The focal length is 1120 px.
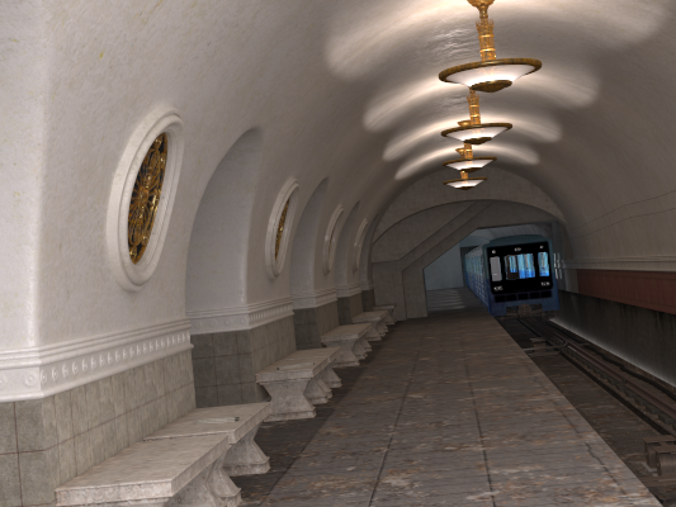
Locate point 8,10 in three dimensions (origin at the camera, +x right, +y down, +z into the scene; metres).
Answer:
(-1.45, -1.07, 4.93)

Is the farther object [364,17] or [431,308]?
[431,308]

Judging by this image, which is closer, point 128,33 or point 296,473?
point 128,33

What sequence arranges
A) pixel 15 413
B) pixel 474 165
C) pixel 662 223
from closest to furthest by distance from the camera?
1. pixel 15 413
2. pixel 662 223
3. pixel 474 165

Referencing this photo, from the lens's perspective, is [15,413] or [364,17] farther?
[364,17]

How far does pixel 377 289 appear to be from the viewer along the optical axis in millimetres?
31808

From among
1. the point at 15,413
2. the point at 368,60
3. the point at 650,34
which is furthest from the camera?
the point at 368,60

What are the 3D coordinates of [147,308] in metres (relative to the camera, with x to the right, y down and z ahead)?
(-1.32, 0.38, 7.86)

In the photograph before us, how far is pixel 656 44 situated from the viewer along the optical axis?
11352mm

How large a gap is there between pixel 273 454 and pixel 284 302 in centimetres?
487

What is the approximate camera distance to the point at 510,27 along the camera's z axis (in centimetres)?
1242

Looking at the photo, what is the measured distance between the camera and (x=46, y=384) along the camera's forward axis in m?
5.81

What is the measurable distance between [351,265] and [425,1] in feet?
47.4

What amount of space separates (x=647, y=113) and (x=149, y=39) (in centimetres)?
934

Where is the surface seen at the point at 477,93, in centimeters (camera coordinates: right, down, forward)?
(215, -247, 1719)

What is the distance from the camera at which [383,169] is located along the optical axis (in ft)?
72.3

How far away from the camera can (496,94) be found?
57.0ft

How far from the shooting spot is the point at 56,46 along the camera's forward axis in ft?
17.2

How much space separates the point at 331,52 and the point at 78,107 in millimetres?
5013

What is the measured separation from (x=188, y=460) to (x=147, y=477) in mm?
445

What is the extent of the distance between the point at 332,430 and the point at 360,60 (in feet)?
12.6

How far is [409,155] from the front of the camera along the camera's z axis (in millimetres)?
22960

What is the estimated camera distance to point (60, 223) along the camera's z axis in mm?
6018
